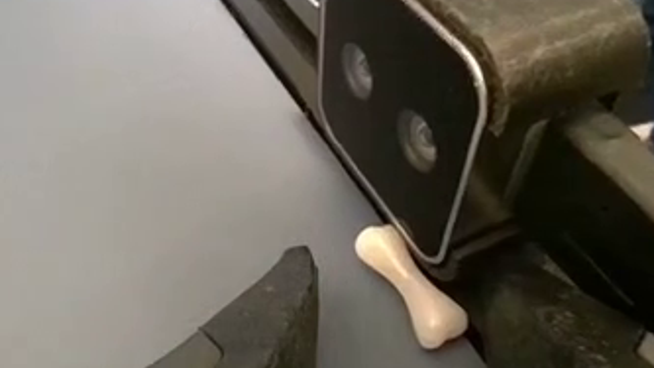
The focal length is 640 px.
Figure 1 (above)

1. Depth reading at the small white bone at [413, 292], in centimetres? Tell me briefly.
Close to 11 cm.
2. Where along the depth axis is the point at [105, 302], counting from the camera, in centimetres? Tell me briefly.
12 cm.
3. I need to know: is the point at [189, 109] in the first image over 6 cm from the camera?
Yes
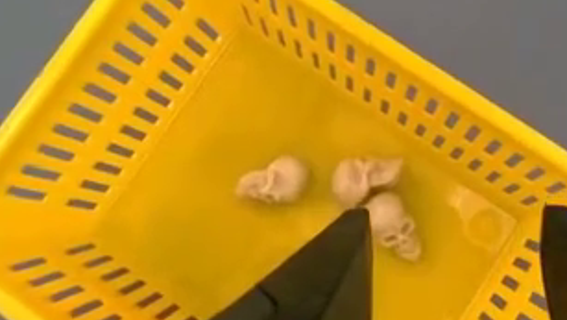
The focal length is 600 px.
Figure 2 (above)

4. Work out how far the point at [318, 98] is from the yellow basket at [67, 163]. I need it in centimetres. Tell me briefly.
Around 8 cm, point to point.
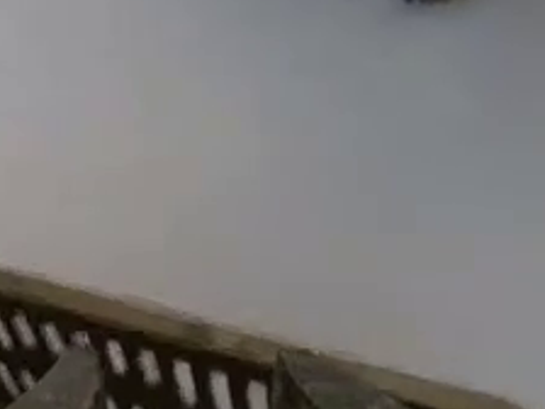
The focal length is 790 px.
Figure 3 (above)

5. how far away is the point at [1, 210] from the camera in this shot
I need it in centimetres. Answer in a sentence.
That's 22 cm.
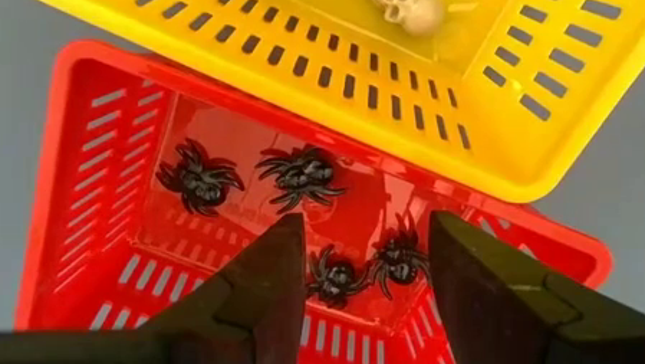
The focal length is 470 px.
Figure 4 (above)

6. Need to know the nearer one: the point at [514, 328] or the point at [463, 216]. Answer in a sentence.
That would be the point at [514, 328].
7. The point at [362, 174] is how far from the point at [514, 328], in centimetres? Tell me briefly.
12 cm
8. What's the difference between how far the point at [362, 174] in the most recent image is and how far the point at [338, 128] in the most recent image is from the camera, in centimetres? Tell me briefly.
by 7 cm
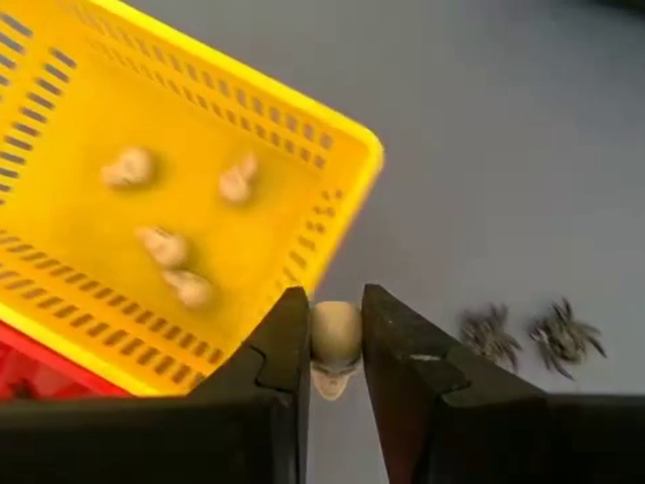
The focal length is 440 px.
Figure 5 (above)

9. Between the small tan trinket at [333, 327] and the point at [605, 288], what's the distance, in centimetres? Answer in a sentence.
That's roughly 16 cm.
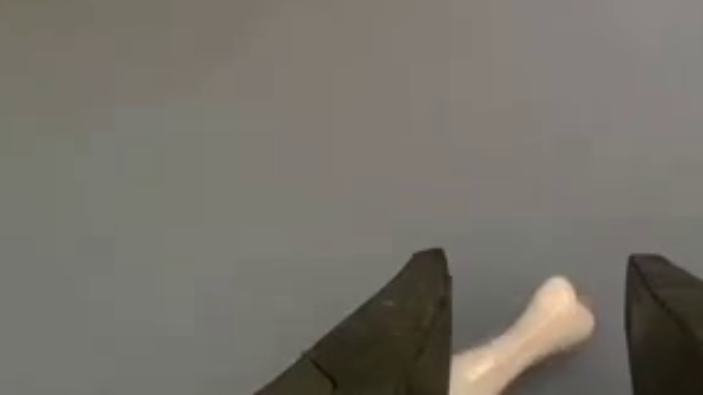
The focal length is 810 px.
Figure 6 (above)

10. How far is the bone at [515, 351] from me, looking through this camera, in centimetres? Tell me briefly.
About 11 cm.
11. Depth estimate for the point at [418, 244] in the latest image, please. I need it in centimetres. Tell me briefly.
About 13 cm.
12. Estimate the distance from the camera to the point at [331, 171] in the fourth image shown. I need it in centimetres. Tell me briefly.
18 cm from the camera.
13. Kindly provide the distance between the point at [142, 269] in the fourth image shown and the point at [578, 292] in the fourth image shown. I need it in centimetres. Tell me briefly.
Close to 17 cm.
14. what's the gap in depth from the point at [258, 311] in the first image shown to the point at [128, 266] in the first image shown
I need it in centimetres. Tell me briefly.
Something like 4 cm.
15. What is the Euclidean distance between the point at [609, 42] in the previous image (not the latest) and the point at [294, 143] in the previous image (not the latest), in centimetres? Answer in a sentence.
I get 15 cm.
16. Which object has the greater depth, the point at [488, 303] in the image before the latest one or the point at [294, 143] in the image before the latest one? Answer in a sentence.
The point at [488, 303] in the image before the latest one is deeper.
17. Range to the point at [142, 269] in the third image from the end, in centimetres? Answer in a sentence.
The point at [142, 269] in the third image from the end sits about 19 cm away.
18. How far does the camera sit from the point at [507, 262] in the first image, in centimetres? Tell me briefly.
About 10 cm.
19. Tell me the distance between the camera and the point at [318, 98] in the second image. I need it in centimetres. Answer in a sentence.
The camera is 21 cm from the point at [318, 98] in the second image.
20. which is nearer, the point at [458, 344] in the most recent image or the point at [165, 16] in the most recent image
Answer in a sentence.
The nearer one is the point at [458, 344] in the most recent image.
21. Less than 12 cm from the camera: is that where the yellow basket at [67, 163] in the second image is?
No
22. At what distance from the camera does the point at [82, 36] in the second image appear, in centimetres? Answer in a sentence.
The point at [82, 36] in the second image sits about 17 cm away.
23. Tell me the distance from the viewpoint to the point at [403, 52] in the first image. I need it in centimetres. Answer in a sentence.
The camera is 9 cm from the point at [403, 52] in the first image.
